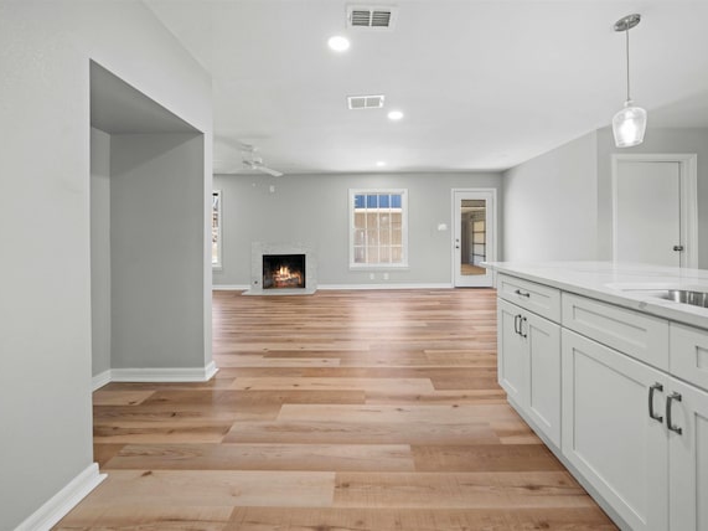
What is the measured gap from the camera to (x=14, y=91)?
1304 mm

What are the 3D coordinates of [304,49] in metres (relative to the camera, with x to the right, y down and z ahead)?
(-0.34, -1.51, 2.73)

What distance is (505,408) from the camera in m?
2.34

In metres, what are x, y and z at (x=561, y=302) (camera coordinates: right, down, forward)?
(0.89, 0.16, 1.66)

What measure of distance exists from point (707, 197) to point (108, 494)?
665 cm

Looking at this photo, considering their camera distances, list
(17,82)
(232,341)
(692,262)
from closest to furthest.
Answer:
(17,82) < (232,341) < (692,262)

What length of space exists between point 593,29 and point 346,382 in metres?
2.88

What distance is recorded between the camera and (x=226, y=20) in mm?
2372

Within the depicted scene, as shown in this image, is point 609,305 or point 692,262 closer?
point 609,305

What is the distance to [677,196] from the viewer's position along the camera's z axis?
4960mm

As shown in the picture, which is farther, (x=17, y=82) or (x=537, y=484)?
(x=537, y=484)

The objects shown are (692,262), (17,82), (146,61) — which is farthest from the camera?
(692,262)

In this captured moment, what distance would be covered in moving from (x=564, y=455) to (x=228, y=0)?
2825mm

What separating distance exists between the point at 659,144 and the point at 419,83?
3.65 metres

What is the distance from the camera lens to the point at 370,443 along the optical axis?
1.96 m

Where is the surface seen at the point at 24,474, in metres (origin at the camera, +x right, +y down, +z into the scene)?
(-1.11, 0.70, 1.34)

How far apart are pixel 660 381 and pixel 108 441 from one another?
94.2 inches

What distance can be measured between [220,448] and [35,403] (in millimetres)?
829

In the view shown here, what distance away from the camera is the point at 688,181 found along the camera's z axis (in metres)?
4.91

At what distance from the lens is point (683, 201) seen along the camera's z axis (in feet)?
16.2

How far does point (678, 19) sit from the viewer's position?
95.0 inches

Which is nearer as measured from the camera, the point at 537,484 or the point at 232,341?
the point at 537,484

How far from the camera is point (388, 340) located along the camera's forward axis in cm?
398
